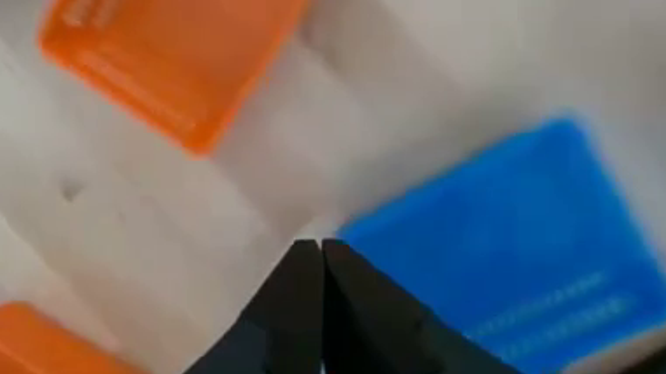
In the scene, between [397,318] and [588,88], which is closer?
[397,318]

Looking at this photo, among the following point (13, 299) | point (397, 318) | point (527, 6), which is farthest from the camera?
point (13, 299)

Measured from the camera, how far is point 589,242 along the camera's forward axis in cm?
33.9

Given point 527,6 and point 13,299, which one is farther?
point 13,299

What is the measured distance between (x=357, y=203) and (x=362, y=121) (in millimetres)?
51

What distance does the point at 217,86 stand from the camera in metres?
0.332

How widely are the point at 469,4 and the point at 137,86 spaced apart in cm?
19.1

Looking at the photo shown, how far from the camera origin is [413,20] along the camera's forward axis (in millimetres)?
322

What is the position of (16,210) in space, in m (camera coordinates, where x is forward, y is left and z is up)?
(0.379, 0.226, -0.017)

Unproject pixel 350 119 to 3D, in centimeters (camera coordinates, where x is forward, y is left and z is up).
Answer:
(33.9, -0.9, 4.0)

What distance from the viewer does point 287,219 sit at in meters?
0.359

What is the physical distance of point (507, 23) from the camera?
0.318 metres

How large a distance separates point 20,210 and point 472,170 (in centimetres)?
30.6

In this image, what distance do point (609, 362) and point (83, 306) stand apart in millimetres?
344

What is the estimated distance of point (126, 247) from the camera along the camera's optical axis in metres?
0.377

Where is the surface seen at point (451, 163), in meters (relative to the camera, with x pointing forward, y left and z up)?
(0.341, -0.068, 0.014)

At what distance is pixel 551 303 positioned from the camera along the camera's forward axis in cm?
35.0

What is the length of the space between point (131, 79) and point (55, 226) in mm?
138

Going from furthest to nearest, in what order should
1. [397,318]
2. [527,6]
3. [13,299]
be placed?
[13,299] > [527,6] > [397,318]

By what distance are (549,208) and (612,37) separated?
9.8cm

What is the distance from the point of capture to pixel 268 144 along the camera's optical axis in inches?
13.69

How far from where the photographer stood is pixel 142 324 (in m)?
0.391
